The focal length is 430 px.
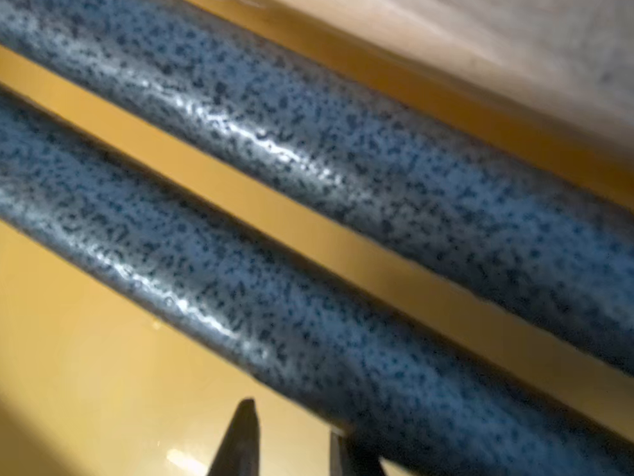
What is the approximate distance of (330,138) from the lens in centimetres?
6.7

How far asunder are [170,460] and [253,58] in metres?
0.126

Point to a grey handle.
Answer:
[250, 281]

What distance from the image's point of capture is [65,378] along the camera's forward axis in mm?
152

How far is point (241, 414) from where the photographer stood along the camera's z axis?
95 millimetres

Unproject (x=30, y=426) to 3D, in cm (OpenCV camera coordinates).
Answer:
(-10.5, 6.4, 15.5)

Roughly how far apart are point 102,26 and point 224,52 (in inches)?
0.89

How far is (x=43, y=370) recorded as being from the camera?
0.154 meters

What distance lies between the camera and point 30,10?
7.0cm

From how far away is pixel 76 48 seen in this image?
0.071m

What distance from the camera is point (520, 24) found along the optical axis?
2.65 inches

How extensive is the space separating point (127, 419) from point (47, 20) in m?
0.121

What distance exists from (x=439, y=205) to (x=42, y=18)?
0.244ft

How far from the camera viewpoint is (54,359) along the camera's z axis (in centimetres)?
15.2

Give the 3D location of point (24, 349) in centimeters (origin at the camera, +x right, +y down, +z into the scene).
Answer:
(-10.9, 3.8, 15.5)
